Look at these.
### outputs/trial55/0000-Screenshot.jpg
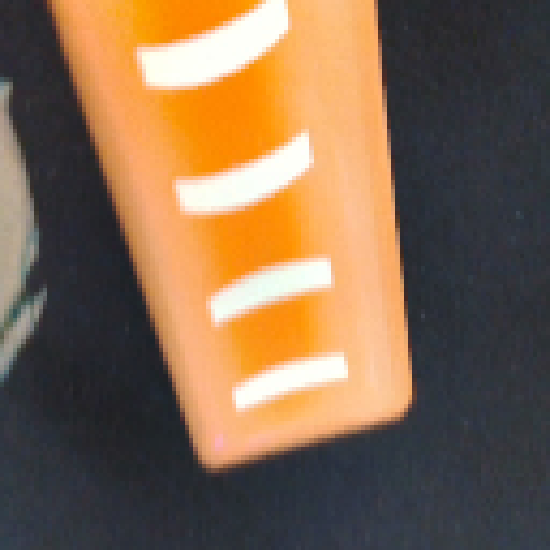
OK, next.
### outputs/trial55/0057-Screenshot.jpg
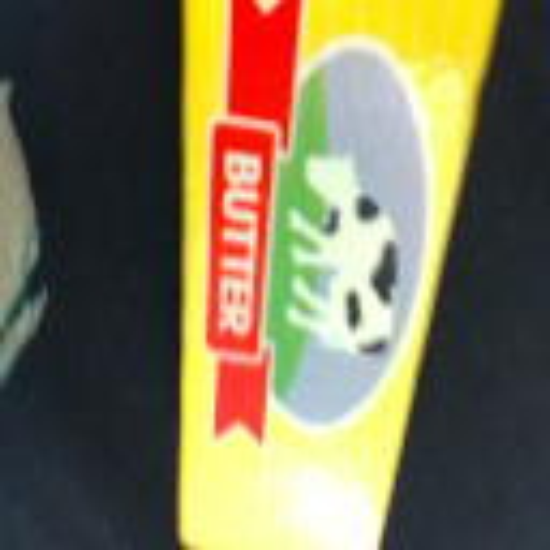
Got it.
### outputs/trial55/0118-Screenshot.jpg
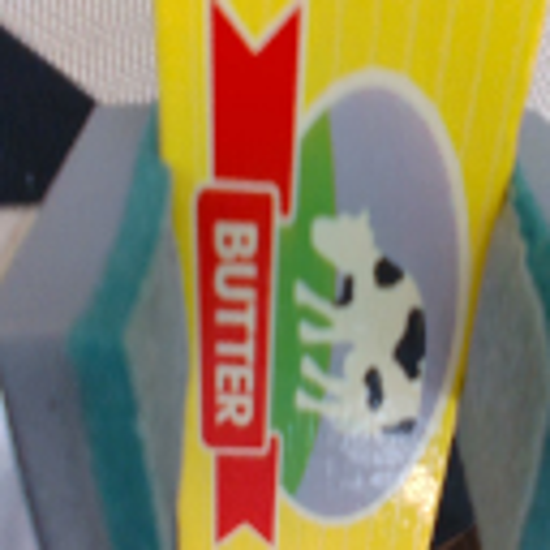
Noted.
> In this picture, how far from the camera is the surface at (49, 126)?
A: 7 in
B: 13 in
A
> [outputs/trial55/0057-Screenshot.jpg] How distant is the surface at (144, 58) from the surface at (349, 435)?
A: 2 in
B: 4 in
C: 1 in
A
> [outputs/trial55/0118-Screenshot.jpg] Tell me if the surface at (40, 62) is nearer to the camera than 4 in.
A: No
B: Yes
A
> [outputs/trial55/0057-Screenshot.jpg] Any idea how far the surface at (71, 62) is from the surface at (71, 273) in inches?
1 in
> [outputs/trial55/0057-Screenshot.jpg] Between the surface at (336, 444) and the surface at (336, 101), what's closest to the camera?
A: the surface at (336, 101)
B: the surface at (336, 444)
A
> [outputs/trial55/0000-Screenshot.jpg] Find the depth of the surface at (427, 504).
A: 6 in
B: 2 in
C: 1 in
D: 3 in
A
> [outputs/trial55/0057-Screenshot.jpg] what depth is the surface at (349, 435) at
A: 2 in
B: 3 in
B
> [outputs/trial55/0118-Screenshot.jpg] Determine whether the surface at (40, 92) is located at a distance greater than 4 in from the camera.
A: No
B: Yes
B
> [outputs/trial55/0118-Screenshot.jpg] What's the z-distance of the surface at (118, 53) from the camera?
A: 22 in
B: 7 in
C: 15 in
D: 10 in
B
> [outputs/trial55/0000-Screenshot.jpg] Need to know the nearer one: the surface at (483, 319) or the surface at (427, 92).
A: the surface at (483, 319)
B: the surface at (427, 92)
B
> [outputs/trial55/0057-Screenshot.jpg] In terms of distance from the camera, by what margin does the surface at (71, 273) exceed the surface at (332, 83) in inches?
1 in
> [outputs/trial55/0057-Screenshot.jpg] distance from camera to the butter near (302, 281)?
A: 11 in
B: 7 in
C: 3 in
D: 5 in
C
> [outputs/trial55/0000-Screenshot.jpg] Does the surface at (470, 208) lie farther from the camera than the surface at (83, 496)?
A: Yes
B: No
B
